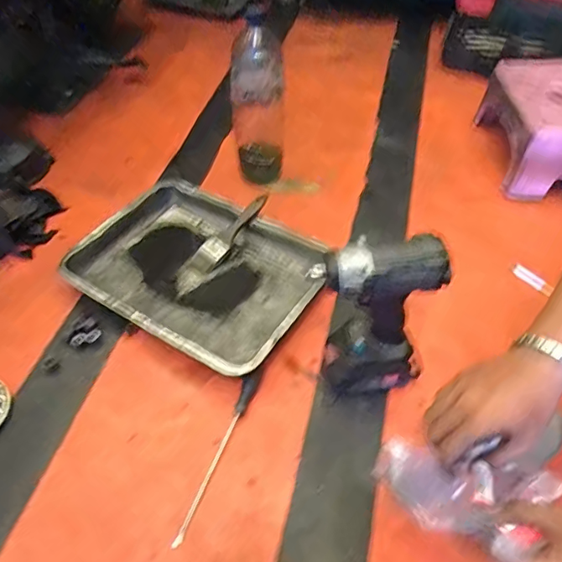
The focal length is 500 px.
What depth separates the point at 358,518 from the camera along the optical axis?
615mm

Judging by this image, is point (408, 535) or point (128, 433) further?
point (128, 433)

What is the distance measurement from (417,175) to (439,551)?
0.734 metres

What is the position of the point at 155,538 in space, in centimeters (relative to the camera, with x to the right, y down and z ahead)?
(-14.8, 30.3, 59.1)

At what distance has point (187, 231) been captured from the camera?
94.0 cm

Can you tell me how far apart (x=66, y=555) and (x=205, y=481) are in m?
0.172

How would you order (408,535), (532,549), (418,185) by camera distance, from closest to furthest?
(532,549) → (408,535) → (418,185)

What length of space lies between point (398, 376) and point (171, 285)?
0.393 meters

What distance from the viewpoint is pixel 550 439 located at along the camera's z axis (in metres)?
0.639

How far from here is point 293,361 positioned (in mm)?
744

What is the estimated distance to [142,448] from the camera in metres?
0.661

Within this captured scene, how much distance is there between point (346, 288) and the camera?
0.543 meters

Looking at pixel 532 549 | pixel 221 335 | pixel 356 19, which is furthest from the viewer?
pixel 356 19

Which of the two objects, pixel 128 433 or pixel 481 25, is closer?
pixel 128 433

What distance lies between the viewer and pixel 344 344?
682 millimetres

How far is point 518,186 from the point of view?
0.992m

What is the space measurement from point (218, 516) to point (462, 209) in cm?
72.2

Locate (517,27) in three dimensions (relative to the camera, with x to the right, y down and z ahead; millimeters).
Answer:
(686, -734, 1454)

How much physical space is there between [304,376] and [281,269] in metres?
0.213

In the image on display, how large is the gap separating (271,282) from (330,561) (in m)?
0.430

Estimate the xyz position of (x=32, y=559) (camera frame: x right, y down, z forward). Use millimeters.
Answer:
(-281, 315, 567)

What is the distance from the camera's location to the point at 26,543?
0.578 m

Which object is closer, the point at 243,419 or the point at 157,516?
the point at 157,516
